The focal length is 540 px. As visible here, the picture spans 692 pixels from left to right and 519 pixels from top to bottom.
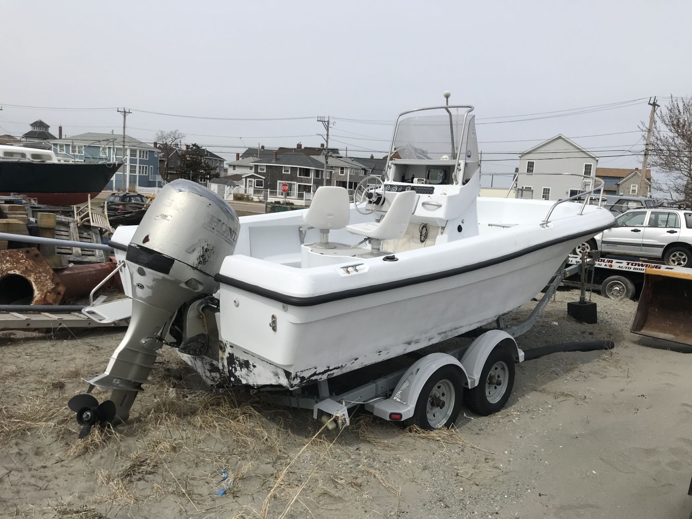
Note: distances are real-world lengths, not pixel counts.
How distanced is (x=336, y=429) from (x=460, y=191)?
267cm

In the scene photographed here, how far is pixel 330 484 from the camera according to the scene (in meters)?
3.13

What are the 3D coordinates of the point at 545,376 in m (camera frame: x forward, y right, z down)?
(5.20, 1.91, 1.12)

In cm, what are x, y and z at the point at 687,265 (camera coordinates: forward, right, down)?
(957, 601, 10)

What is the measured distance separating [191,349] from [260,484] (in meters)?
0.98

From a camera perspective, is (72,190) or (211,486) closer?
(211,486)

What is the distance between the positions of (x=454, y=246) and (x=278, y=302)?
1.50 metres

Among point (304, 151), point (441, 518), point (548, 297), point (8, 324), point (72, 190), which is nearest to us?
point (441, 518)

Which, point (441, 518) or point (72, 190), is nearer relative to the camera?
point (441, 518)

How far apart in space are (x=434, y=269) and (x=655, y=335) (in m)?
3.94

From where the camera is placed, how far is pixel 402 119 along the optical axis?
618 cm

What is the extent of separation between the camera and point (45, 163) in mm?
12047

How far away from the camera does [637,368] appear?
5.51 metres

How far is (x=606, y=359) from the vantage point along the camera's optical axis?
18.9 ft

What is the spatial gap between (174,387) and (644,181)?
27.2 meters

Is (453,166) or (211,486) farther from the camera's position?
(453,166)

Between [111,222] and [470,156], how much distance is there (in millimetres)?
11287

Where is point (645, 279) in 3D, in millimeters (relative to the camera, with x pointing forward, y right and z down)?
(6492, 3576, 239)

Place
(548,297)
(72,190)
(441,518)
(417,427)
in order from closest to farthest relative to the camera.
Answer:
(441,518), (417,427), (548,297), (72,190)

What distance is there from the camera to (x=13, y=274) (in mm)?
5539

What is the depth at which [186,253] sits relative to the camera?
10.8ft

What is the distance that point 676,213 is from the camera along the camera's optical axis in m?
9.78

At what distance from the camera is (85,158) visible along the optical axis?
1522 cm
